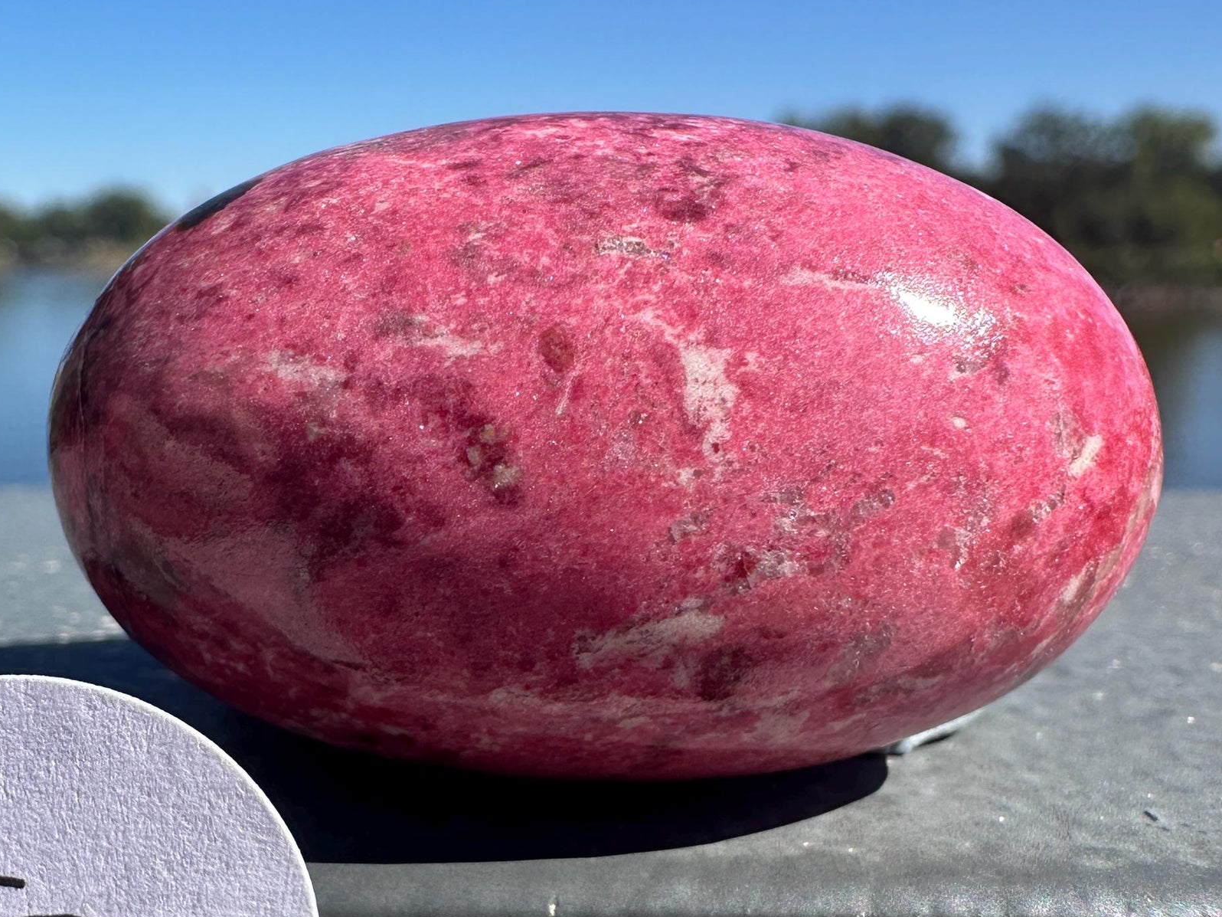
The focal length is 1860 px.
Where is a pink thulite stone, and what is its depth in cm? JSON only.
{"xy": [608, 450], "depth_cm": 10.1}
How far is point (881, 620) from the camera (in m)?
0.10
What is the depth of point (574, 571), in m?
0.10
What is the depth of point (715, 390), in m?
0.10
